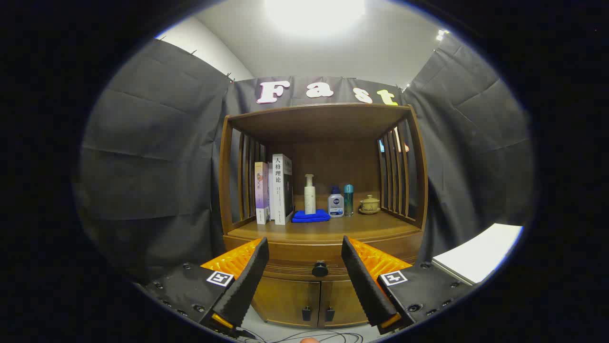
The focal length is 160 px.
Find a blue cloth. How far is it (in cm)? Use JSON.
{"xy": [320, 217], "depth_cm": 51.8}
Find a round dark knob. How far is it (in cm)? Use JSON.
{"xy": [320, 269], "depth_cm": 29.3}
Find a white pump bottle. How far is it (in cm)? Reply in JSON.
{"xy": [309, 189], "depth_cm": 58.4}
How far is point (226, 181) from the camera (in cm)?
39.4
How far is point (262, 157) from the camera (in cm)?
67.4
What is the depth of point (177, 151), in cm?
67.1
